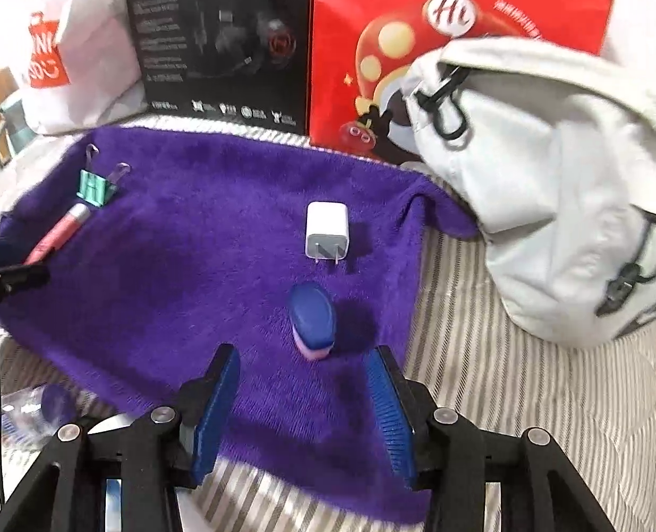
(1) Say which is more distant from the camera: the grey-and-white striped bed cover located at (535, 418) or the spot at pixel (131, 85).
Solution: the spot at pixel (131, 85)
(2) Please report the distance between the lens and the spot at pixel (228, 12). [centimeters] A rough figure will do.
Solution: ~22 cm
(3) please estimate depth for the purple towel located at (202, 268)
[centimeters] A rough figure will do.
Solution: ~21 cm
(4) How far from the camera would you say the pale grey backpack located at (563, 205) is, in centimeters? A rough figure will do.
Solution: ~14 cm
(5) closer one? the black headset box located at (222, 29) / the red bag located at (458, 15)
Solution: the red bag
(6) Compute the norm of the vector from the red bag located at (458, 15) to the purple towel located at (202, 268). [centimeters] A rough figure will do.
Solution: ~25 cm
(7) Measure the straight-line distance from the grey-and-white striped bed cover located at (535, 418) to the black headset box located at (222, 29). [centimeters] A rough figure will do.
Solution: ~40 cm
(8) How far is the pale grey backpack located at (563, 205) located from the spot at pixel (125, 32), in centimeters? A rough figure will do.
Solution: ~42 cm
